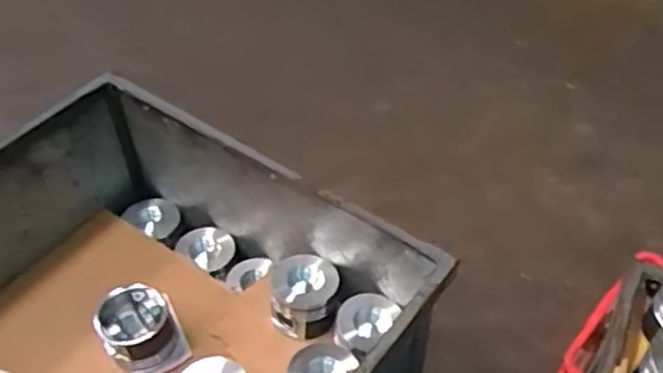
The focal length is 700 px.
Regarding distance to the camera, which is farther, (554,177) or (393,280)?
(554,177)

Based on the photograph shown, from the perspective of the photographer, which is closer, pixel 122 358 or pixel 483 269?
pixel 122 358

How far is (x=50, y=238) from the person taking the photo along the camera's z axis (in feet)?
4.464

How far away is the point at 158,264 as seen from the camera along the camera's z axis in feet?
4.440

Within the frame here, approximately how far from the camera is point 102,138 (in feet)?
4.554

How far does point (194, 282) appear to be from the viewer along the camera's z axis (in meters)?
1.332

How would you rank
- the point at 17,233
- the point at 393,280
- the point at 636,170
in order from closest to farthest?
the point at 393,280 → the point at 17,233 → the point at 636,170

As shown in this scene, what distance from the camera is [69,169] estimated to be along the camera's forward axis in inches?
54.21

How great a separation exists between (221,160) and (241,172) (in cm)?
4.9

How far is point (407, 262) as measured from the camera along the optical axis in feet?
3.589

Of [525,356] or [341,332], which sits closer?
[341,332]

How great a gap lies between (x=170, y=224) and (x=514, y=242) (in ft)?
4.447

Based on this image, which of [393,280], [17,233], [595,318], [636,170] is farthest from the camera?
[636,170]

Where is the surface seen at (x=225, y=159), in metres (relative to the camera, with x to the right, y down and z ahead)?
(-0.187, -0.047, 1.261)

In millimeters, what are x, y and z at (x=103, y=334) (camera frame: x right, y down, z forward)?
(-363, 236, 1147)

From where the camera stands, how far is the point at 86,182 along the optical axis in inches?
55.25

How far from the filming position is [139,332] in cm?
118.6

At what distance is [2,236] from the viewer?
1310mm

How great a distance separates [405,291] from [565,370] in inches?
24.74

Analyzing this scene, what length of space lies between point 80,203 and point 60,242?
0.086 meters

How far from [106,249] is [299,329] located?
411 millimetres

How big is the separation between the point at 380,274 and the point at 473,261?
1.317 metres

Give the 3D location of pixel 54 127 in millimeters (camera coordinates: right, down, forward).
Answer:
(-496, -105, 1310)
